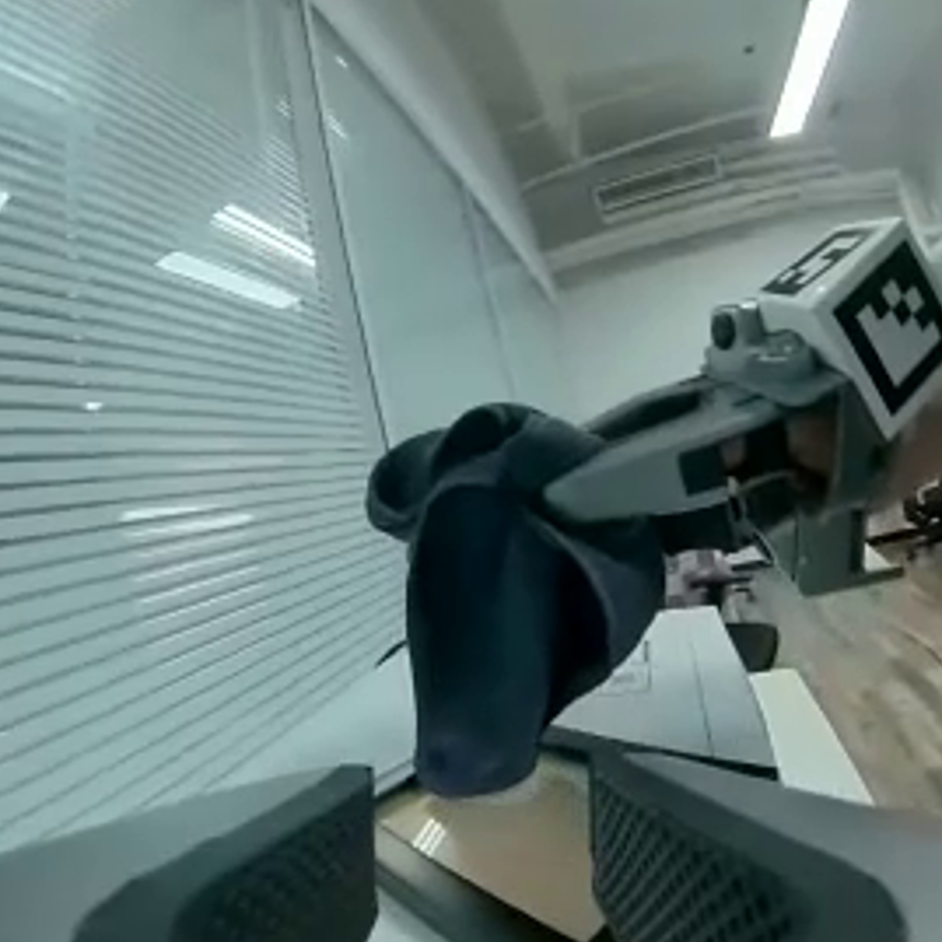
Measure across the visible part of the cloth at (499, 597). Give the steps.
Actual size: about 10.9 cm
Edges: (408, 614), (663, 567)
Size in the image = sqrt((663 - 408)^2 + (614 - 567)^2) = 259 px
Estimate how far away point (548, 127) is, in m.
2.579
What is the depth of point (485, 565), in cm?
19.5
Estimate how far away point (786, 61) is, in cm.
227.3
